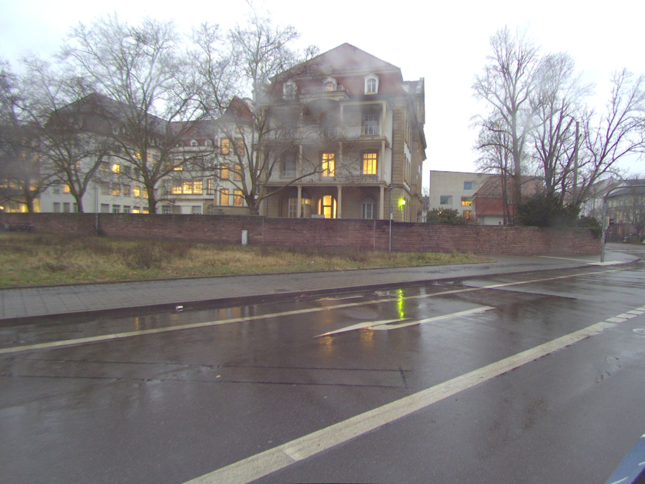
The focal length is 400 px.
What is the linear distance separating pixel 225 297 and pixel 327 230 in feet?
74.1

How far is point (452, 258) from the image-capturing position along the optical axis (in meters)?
21.8

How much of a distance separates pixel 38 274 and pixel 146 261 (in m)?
2.84

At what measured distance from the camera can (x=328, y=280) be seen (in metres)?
12.1

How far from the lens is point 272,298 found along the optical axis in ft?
31.9

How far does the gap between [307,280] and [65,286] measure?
602 centimetres

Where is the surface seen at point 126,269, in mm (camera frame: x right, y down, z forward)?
(-5662, 752, 11772)

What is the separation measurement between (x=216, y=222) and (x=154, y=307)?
89.2 feet

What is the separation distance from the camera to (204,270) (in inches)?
492

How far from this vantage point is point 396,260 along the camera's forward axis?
60.2 ft

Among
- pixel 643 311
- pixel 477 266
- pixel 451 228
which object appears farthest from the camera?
pixel 451 228

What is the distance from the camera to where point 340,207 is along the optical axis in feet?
136

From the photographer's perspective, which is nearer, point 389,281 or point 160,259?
point 389,281

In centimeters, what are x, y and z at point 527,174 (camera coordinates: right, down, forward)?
(1955, -624, 3755)

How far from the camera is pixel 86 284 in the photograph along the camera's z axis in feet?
31.8

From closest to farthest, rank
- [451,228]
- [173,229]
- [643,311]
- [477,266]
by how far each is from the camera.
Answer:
[643,311], [477,266], [451,228], [173,229]

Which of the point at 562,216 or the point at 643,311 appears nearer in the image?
the point at 643,311

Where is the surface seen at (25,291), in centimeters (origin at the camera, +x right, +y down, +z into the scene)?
(-634, 101, 876)

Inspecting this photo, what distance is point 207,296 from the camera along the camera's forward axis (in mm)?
9044

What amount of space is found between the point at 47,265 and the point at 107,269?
141 centimetres

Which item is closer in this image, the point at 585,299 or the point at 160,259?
the point at 585,299

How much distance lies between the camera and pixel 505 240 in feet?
102

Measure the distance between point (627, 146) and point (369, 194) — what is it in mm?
23138
